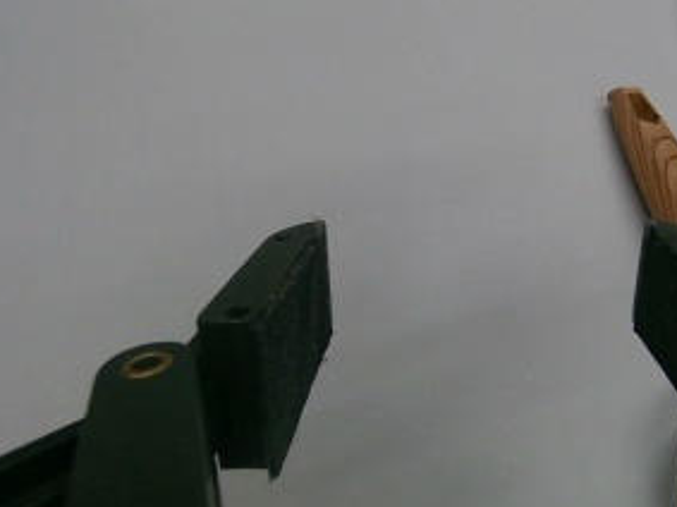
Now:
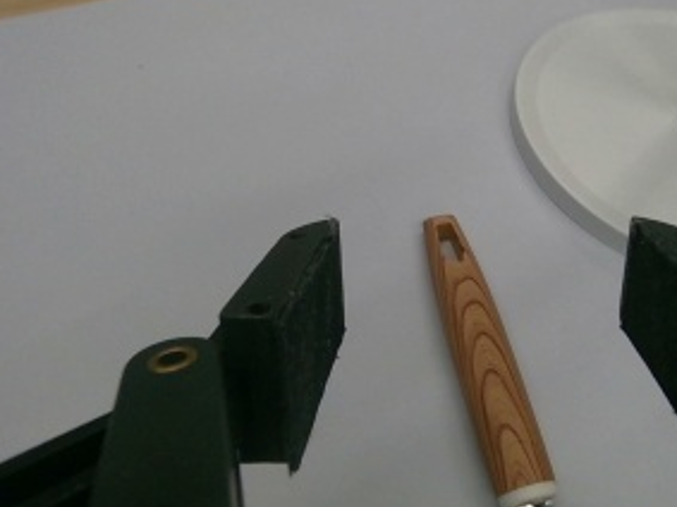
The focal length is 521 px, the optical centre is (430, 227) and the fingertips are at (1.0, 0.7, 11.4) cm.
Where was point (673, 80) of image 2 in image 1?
out of view
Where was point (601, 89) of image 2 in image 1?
out of view
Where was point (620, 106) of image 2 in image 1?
out of view
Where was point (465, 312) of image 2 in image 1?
[668, 164]
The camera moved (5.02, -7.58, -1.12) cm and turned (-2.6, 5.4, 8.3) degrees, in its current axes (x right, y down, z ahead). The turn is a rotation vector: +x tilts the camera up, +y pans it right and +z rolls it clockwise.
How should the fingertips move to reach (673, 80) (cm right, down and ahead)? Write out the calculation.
Same point in image 1: out of view, so can't triangulate
Depth ~ 32.1 cm
Right of the camera ~ 15.1 cm
Down from the camera ~ -9.2 cm
From the fingertips = (right, down, depth) - fingertips = (15.1, -9.2, 32.1) - (1.0, 0.7, 11.4) = (14.1, -9.9, 20.7) cm
Between the fingers? no
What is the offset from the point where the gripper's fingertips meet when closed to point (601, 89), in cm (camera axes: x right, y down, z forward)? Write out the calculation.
Same point in image 1: out of view, so can't triangulate
Depth ~ 31.0 cm
Right of the camera = (x - centre x) * depth / focal length = (601 - 430) * 31.0 / 521 = 10.2 cm
Down from the camera = (y - centre y) * depth / focal length = (89 - 227) * 31.0 / 521 = -8.2 cm
From the fingertips = (right, down, depth) - fingertips = (10.2, -8.2, 31.0) - (1.0, 0.7, 11.4) = (9.2, -8.9, 19.6) cm
Between the fingers? no
